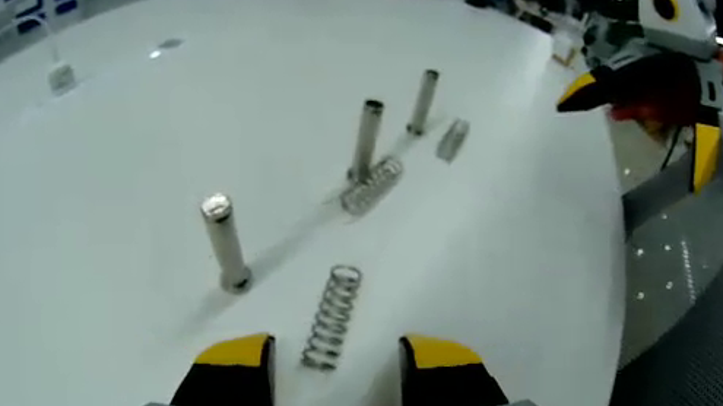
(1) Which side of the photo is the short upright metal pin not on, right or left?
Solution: right
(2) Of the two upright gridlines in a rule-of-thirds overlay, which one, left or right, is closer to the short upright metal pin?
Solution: left
